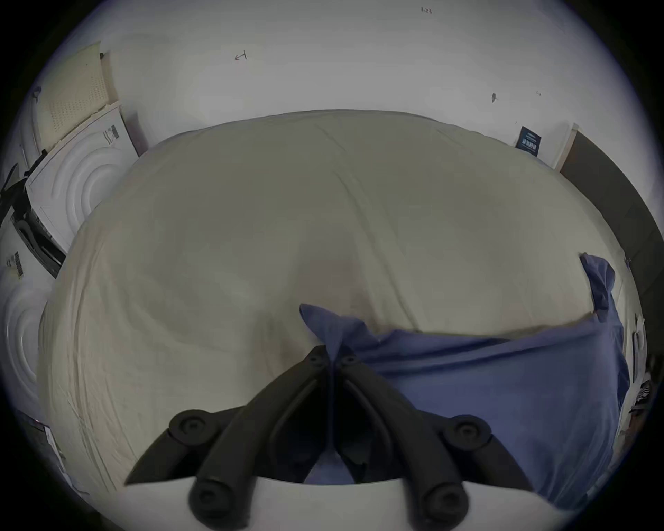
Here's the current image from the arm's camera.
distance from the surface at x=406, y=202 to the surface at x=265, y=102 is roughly 71.5 centimetres
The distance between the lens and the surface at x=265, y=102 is 53.5 centimetres.
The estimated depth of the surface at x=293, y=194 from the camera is 21.3 centimetres.
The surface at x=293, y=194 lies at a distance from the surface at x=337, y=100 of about 60.7 centimetres.
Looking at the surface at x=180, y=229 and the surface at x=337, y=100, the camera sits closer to the surface at x=180, y=229.
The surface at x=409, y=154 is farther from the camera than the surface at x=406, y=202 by 8.5 centimetres.
